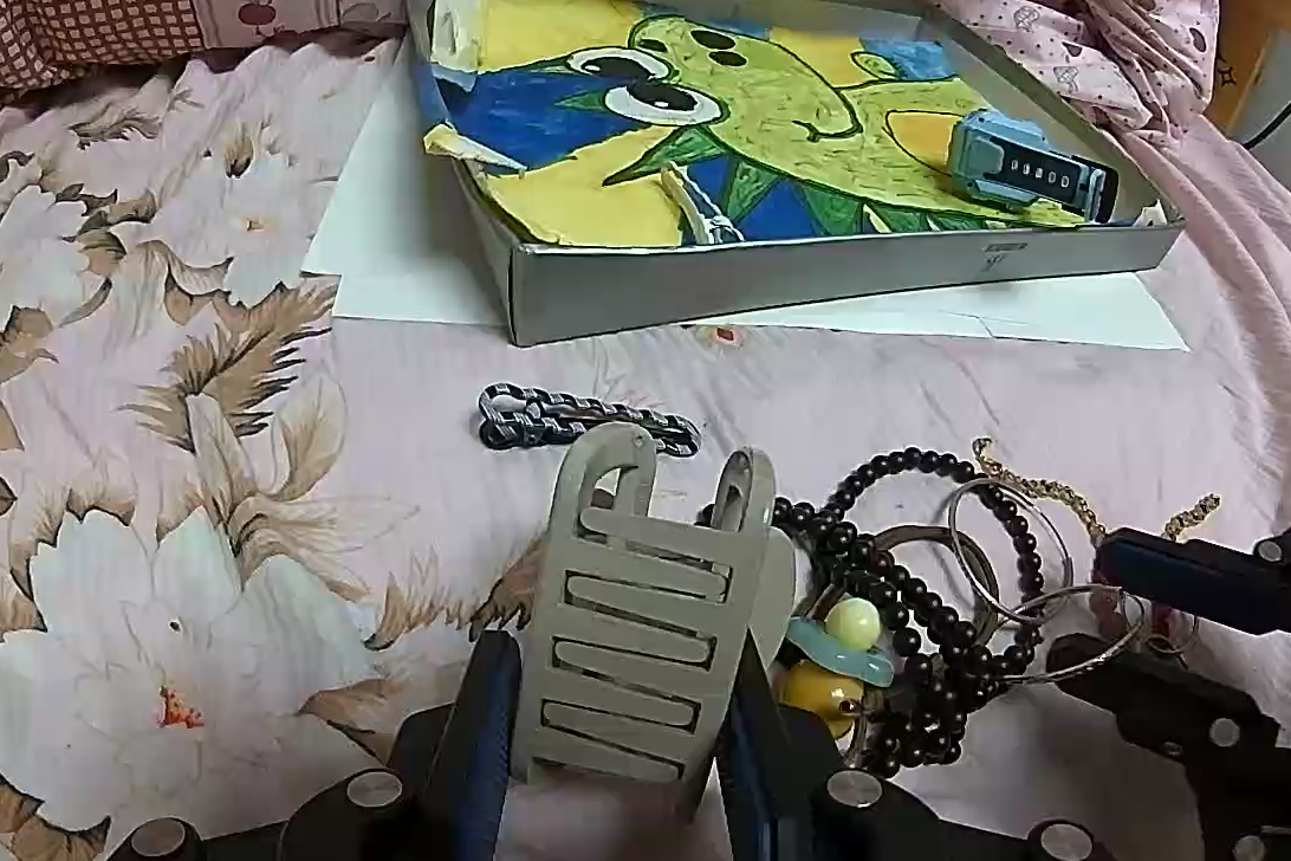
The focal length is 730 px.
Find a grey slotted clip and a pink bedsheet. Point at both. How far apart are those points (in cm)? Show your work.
Grey slotted clip: pixel (644, 606), depth ≈ 10.0 cm
Pink bedsheet: pixel (46, 525), depth ≈ 14.7 cm
Difference across the image ≈ 15.0 cm
Depth difference = 14.7 - 10.0 = 4.7 cm
Straight-line distance = √(difference across the image² + depth difference²) = √(15.0² + 4.7²) = 15.7 cm
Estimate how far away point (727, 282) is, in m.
0.209
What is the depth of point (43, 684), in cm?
12.4
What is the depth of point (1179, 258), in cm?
29.7
